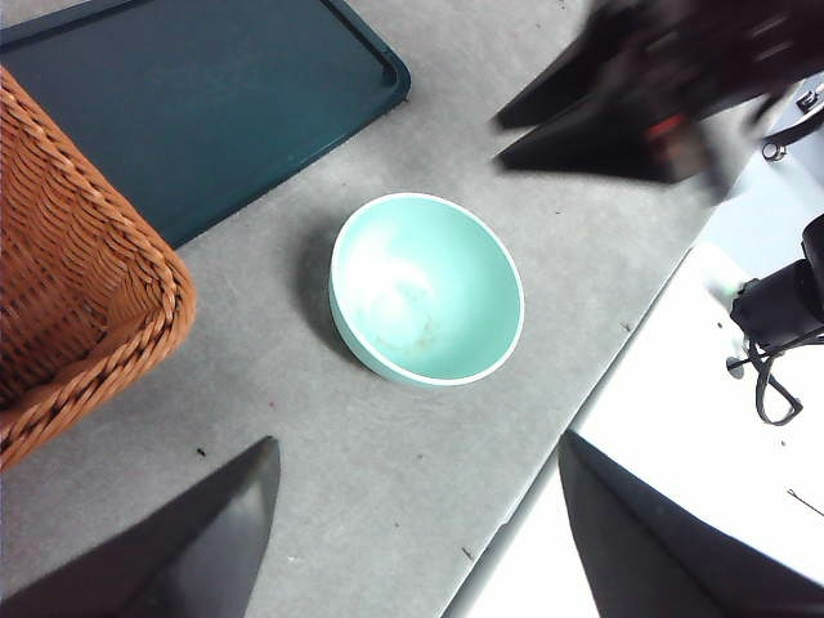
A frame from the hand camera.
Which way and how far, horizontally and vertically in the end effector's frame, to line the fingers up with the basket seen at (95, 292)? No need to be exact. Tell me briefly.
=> Move the gripper 6 inches left and 1 inch down.
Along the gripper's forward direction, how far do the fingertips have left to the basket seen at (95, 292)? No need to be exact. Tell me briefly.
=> About 7 inches along the axis.
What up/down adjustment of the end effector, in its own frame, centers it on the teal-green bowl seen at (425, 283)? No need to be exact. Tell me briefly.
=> Move the gripper 2 inches down.
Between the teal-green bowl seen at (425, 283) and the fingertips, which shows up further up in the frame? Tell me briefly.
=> In the frame, the teal-green bowl seen at (425, 283) appears further up.
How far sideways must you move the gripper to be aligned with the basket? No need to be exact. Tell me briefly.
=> Roughly 6 inches left for the basket.
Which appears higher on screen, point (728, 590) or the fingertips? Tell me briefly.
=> The fingertips are higher in the image.
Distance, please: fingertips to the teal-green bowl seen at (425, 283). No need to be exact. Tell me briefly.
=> Approximately 11 inches.
